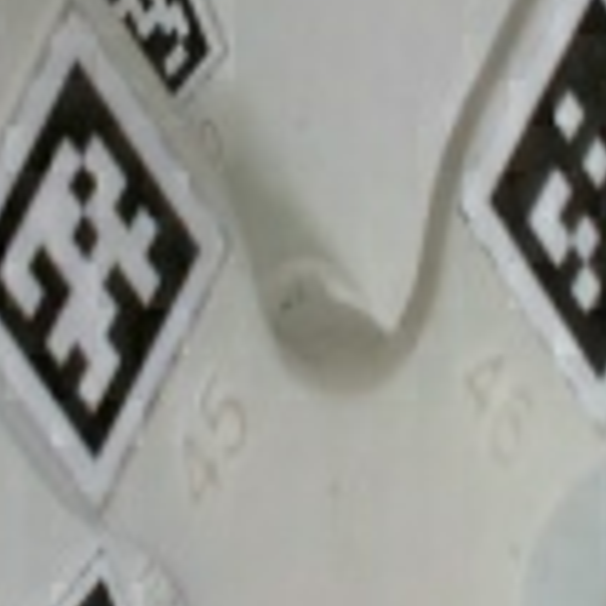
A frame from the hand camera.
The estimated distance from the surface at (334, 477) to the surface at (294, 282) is 4 inches.
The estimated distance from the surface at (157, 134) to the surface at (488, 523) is 2 inches.
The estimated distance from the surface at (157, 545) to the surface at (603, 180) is 2 inches.
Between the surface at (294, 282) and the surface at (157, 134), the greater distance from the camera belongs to the surface at (294, 282).
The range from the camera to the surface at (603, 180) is 4 inches.
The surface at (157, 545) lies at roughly 4 inches from the camera.
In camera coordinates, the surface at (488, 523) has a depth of 4 inches.
